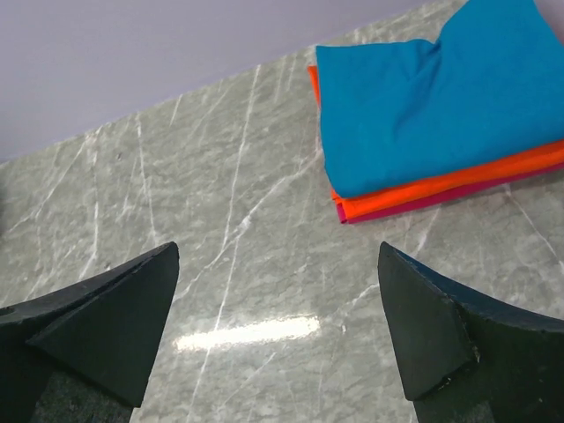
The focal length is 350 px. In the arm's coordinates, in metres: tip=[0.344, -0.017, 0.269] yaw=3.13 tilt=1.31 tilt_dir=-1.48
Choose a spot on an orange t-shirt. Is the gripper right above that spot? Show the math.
Orange t-shirt: pixel (545, 156)
Where the gripper would land: (370, 317)
Offset right in the picture ≈ 0.181 m
Offset up in the picture ≈ 0.131 m
Picture right, in the arm's axes = (cos(yaw), sin(yaw)) = (cos(3.13), sin(3.13)) = (-1.000, 0.012)
Picture up, in the arm's axes = (-sin(yaw), cos(yaw)) = (-0.012, -1.000)
Move = offset right × picture right + offset up × picture up = 0.181 × (-1.000, 0.012) + 0.131 × (-0.012, -1.000) = (-0.183, -0.129) m
Target = tip + move = (0.344, -0.017) + (-0.183, -0.129) = (0.161, -0.146) m
Distance to move = √((-0.183)² + (-0.129)²) = 0.224 m
Lined up (within 0.02 m)? 0.224 ≥ 0.02, so no
